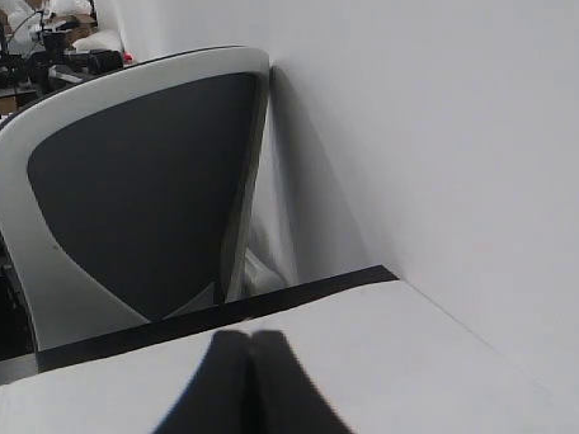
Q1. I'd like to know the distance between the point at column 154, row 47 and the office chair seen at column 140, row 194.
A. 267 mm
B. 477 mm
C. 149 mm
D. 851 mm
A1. D. 851 mm

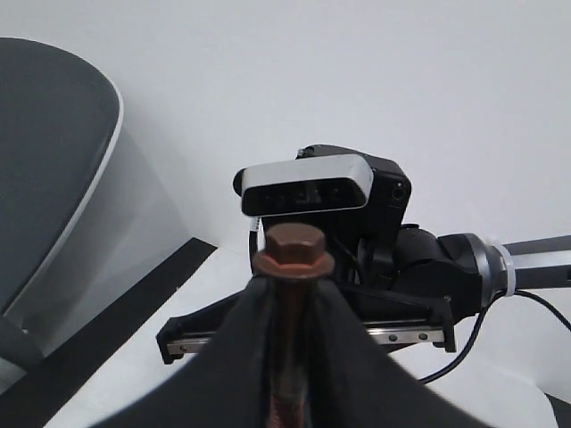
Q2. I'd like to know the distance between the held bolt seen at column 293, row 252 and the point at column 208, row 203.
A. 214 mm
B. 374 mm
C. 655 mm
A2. C. 655 mm

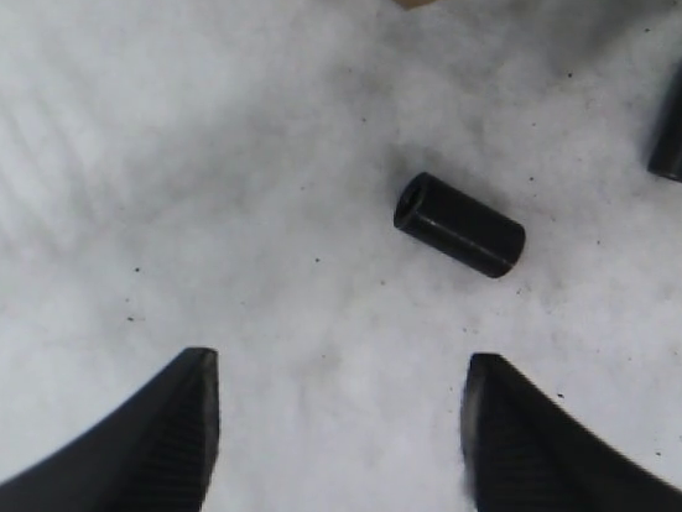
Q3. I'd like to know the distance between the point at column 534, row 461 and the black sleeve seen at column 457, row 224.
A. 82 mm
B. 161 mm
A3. A. 82 mm

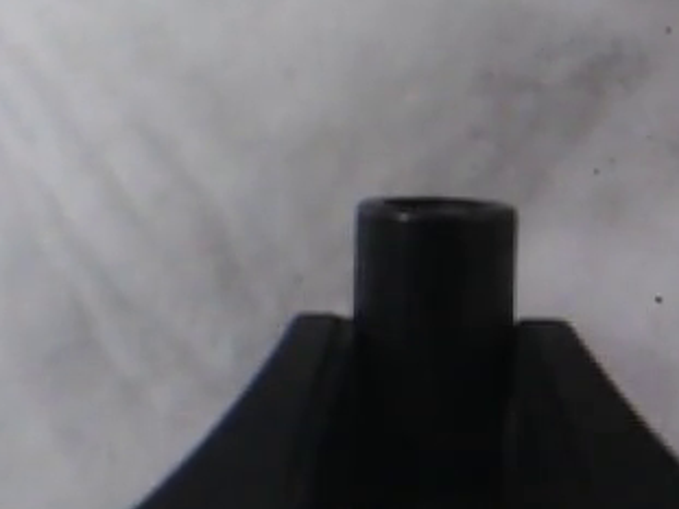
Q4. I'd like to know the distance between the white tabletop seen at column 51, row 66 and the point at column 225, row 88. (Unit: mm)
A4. 27 mm

